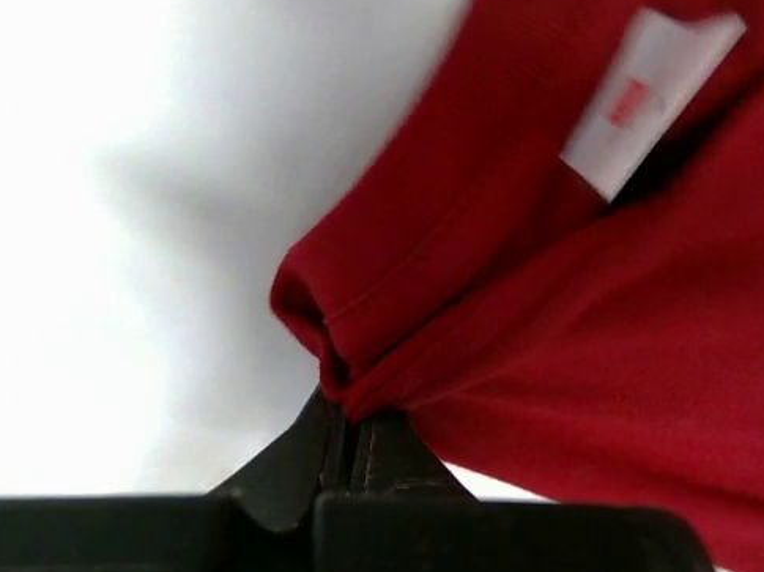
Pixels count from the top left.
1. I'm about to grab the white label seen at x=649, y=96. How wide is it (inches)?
~0.5 inches.
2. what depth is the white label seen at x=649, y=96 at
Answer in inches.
~3.8 inches.
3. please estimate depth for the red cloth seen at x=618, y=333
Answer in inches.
~4.8 inches.
